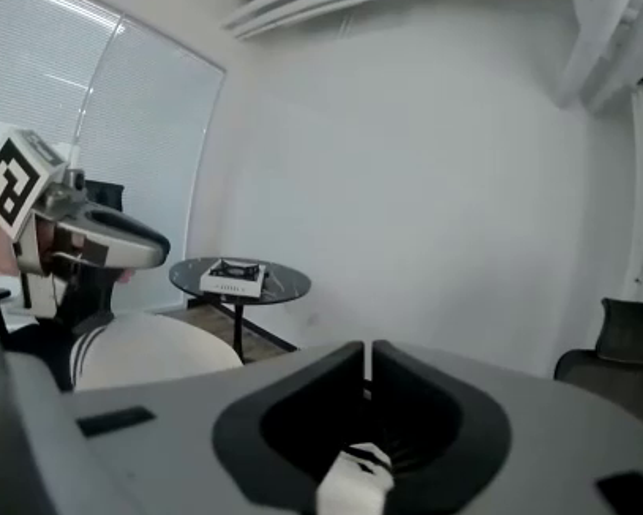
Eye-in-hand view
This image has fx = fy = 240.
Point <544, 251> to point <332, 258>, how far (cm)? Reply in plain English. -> The distance separating point <544, 251> and point <332, 258> is roughly 132.1 centimetres.
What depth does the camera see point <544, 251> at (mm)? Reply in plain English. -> Seen from the camera, point <544, 251> lies at a depth of 939 millimetres.
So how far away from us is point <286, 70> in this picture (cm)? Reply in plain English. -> The distance between the lens and point <286, 70> is 190.2 centimetres.
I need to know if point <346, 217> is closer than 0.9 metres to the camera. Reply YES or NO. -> NO
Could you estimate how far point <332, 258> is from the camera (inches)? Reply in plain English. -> Point <332, 258> sits 66.2 inches from the camera.
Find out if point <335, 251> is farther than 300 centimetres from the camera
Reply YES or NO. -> NO
